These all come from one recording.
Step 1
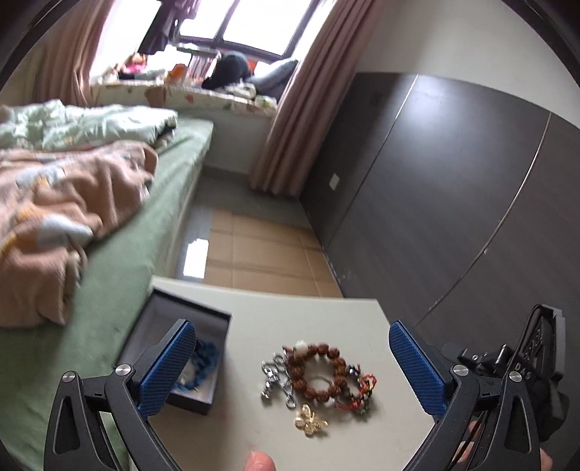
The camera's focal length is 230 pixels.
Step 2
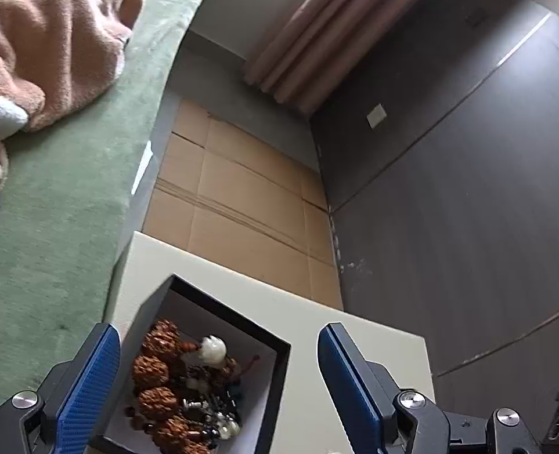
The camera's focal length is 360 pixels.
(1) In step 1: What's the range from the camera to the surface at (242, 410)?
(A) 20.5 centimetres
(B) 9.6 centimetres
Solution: A
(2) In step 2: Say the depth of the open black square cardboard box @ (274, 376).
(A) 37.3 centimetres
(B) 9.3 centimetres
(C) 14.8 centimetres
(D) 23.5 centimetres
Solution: D
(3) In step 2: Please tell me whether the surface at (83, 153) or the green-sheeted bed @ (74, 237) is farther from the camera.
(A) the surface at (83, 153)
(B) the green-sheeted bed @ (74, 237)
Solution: A
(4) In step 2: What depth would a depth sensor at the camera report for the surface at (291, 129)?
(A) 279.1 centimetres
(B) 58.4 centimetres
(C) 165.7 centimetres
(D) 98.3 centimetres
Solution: C
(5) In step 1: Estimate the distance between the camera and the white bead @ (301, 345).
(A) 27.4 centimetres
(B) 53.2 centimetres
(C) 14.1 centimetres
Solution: A
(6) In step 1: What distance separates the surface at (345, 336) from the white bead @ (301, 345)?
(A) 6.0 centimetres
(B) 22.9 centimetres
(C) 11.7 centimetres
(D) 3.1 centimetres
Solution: C
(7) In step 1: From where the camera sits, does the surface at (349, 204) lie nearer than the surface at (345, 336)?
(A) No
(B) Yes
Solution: A
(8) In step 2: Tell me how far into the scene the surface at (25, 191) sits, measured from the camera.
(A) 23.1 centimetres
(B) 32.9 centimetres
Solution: A
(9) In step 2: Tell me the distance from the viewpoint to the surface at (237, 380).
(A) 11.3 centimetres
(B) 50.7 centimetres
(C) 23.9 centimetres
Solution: C
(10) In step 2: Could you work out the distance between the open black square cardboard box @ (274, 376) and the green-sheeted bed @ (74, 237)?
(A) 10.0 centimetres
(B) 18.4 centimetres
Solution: B
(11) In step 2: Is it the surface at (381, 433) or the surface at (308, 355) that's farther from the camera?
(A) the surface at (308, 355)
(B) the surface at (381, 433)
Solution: A
